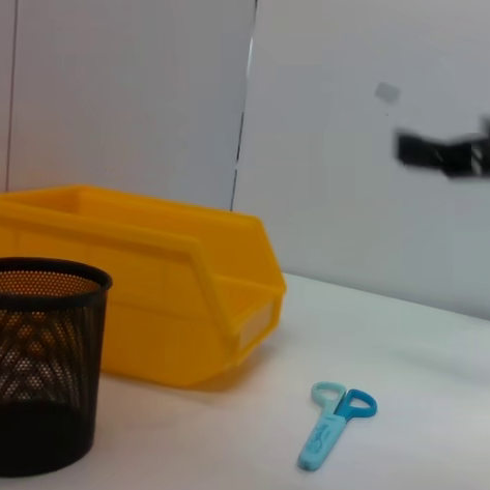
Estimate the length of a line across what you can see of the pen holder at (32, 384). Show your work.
True size: about 12.8 cm
Opposite edges: (51, 259), (51, 471)
Size in the image = 471 - 259 = 212 px
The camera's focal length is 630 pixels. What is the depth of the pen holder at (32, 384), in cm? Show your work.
Distance = focal length * true size / size in the image = 630 * 12.8 / 212 = 38.0 cm
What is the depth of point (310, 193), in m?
0.877
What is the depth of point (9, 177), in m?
0.527
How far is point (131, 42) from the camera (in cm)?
63.6
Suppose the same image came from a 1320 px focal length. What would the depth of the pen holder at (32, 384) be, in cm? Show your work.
Distance = focal length * true size / size in the image = 1320 * 12.8 / 212 = 79.7 cm
